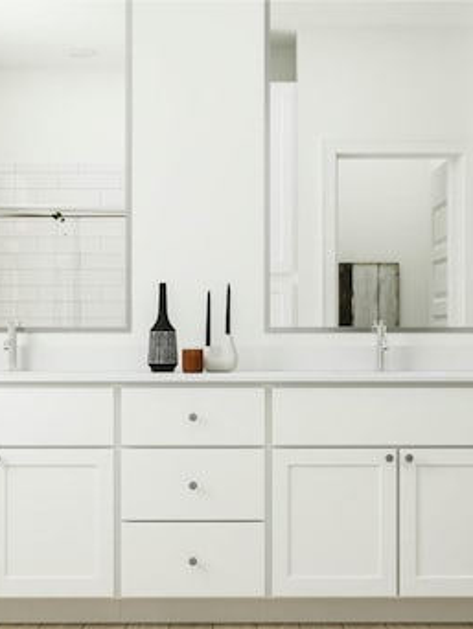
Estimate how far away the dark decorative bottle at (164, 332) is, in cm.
316.8
